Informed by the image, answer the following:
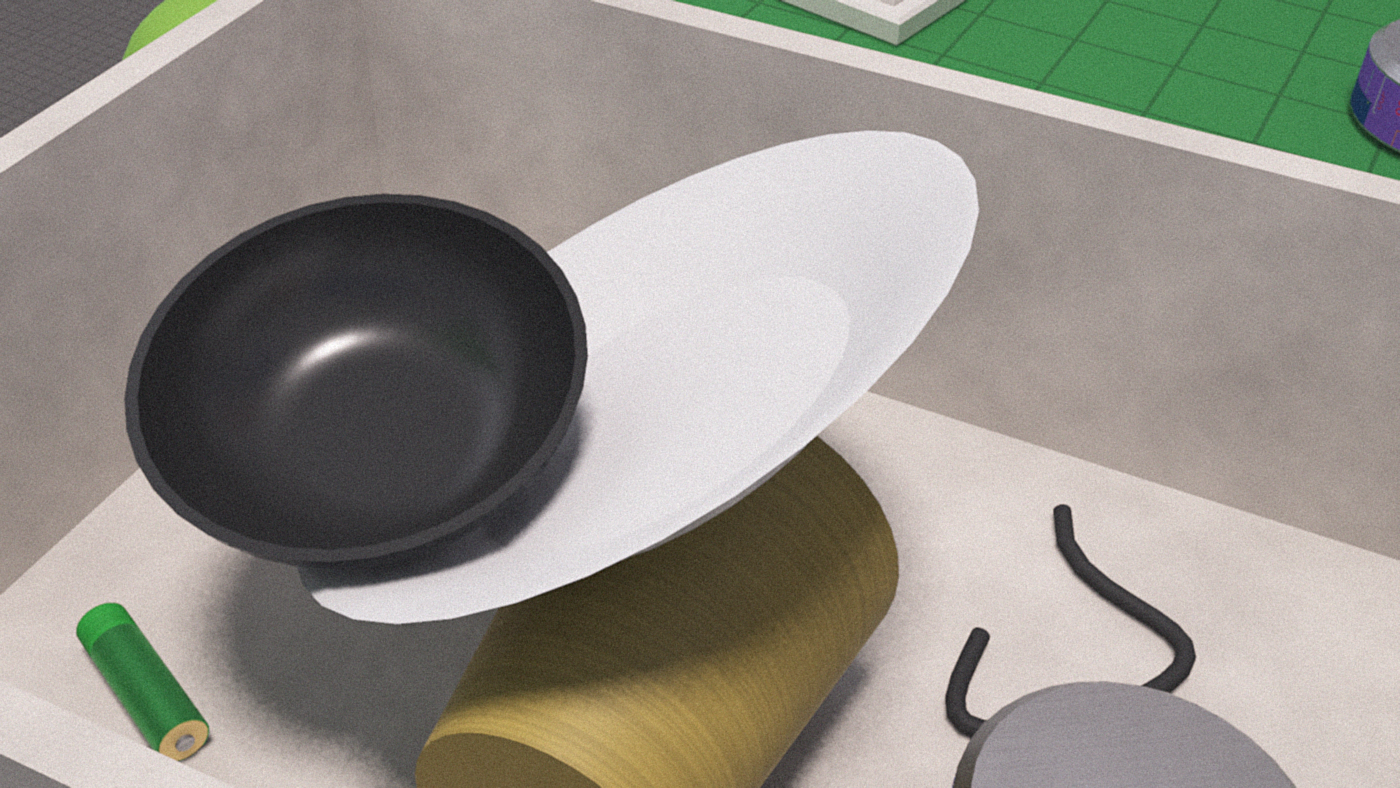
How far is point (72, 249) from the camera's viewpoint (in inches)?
16.58

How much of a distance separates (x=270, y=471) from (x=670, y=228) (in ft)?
0.419

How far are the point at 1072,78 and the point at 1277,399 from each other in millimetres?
278

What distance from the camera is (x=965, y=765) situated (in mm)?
365

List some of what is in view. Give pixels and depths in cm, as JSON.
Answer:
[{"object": "bowl", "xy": [357, 380], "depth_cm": 38.8}]

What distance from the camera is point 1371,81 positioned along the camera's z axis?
25.56 inches

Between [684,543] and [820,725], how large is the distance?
0.093m

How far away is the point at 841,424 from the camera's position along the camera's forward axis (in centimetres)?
50.4

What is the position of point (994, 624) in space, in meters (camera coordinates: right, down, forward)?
(0.084, 0.066, 0.441)

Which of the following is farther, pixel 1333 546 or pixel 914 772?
pixel 1333 546

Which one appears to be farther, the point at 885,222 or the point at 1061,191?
the point at 1061,191

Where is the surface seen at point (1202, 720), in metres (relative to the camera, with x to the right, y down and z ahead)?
(0.122, 0.079, 0.374)

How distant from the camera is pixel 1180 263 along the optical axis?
1.437 ft

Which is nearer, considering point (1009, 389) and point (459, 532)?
point (459, 532)

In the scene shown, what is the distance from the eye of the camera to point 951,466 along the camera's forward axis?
49.1 cm

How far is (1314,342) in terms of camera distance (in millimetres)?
435

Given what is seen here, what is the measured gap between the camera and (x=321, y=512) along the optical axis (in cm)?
36.5

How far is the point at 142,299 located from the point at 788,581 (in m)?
0.222
